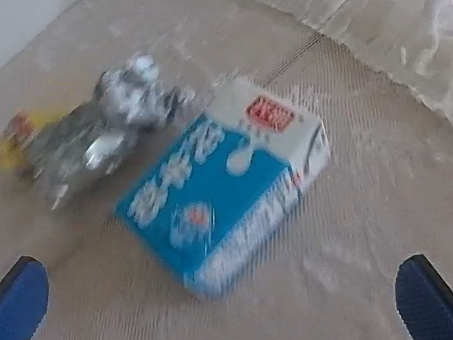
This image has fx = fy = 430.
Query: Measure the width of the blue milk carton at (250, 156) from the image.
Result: roughly 7.1 centimetres
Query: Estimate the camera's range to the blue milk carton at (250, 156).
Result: Its depth is about 21.3 centimetres.
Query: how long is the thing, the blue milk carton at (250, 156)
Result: 10.4 centimetres or so.
